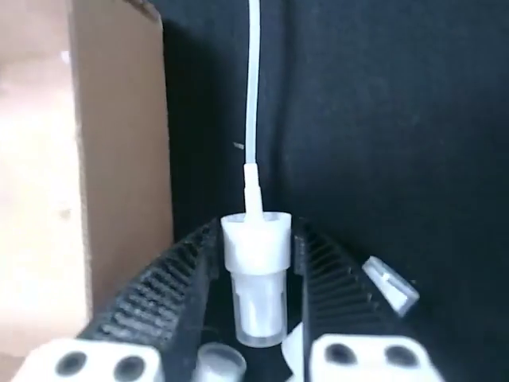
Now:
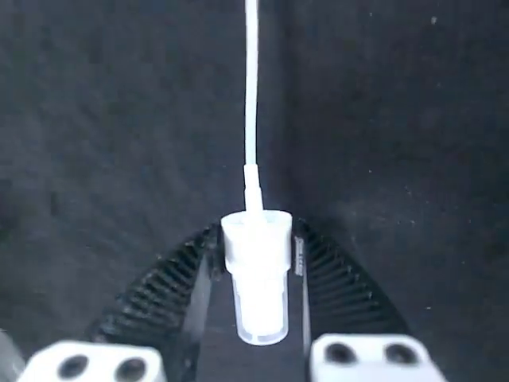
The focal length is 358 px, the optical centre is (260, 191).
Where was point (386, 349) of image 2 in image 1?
on the gripper
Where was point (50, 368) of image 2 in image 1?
on the gripper
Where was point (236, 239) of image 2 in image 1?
moved
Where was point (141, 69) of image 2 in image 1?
out of view
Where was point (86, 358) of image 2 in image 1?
on the gripper
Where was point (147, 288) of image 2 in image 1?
on the gripper
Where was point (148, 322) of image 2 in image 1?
on the gripper
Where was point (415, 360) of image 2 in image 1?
on the gripper
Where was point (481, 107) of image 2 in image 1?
out of view
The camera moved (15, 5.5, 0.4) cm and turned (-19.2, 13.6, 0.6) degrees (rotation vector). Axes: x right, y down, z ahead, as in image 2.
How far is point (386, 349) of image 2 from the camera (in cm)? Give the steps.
Match in image 1: it moves with the camera, so can't triangulate
Depth ≈ 7.7 cm
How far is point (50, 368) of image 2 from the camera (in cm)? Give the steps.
Match in image 1: it moves with the camera, so can't triangulate
Depth ≈ 7.1 cm
